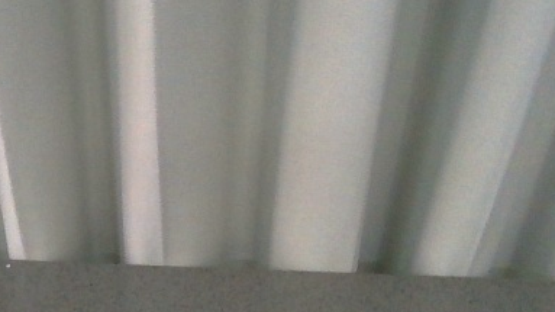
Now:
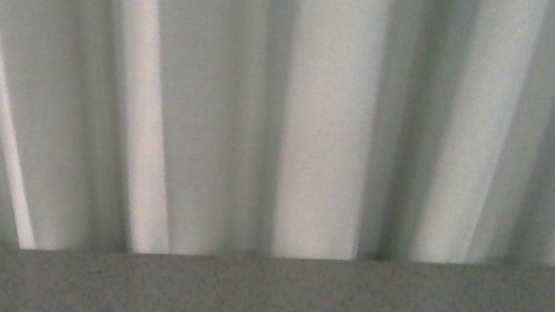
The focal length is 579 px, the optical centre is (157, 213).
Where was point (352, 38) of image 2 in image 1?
[356, 45]
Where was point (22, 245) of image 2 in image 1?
[11, 256]
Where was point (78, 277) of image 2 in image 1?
[69, 290]
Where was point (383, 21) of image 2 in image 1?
[388, 27]
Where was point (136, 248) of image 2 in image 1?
[130, 260]
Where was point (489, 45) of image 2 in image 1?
[496, 54]
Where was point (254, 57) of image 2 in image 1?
[252, 63]
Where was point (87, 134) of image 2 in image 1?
[79, 141]
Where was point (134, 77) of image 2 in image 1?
[127, 83]
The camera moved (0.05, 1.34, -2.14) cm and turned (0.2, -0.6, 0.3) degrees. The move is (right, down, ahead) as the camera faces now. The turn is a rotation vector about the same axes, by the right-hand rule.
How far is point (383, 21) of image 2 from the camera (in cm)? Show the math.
Match in image 1: (388, 27)
Lens distortion: small
Without the rotation = (388, 27) rotated by (-0.2, 0.6, -0.3) degrees = (394, 27)
Parallax in x = 394 - 383 = 11 px
Pixels from centre = 394 - 157 = 237 px
Depth = (focal length × move right - pixels from centre × move ahead) / parallax = (579 × 0.05 - 237 × (-2.14)) / 11 = (28.95 - (-507.18)) / 11 = 536.13 / 11 = 48.7 cm
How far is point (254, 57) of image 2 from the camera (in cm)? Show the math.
Match in image 1: (252, 63)
Lens distortion: small
Without the rotation = (252, 63) rotated by (-0.2, 0.6, -0.3) degrees = (257, 64)
Parallax in y = 64 - 57 = 7 px, too small to triangulate
Estimated depth ≈ 57.4 cm
